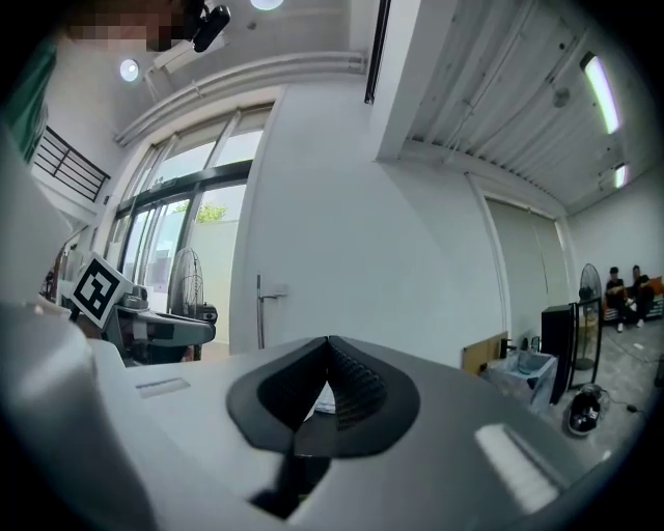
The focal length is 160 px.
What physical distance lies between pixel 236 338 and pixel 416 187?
6.153 feet

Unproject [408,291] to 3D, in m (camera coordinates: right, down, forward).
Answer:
(0.554, 0.220, 1.013)

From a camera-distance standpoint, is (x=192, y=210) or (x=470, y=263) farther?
(x=192, y=210)

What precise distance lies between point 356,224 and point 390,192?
0.43 m

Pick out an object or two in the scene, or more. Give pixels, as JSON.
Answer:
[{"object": "tall windows", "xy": [172, 223]}]

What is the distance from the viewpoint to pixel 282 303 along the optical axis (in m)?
1.01

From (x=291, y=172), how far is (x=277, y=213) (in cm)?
41.3

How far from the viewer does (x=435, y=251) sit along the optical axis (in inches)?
42.42

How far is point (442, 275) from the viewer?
1.03 meters

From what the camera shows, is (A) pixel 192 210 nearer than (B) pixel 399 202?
No

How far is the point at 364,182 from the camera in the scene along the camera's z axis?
121.5 centimetres

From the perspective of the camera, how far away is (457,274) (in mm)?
1035

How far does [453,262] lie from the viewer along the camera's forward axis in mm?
1057

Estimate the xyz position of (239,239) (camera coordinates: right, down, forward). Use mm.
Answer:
(-682, -163, 1109)

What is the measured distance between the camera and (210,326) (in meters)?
0.17

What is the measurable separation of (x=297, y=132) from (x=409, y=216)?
1.42 meters

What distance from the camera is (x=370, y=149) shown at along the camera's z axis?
51.52 inches
